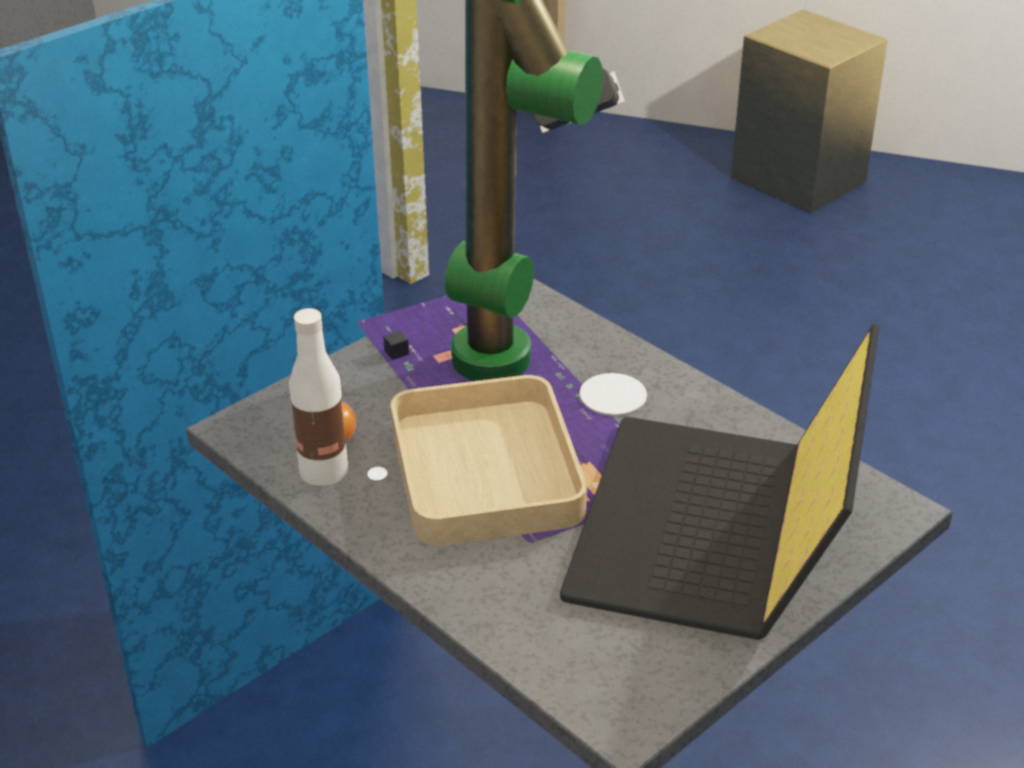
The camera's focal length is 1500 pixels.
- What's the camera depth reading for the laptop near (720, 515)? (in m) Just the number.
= 1.78
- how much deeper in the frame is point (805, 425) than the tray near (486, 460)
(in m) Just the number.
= 1.51
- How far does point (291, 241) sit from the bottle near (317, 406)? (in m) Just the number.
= 0.66
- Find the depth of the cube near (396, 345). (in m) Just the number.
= 2.04
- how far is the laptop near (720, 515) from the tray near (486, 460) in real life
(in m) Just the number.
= 0.30
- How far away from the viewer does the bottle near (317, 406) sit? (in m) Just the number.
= 1.77
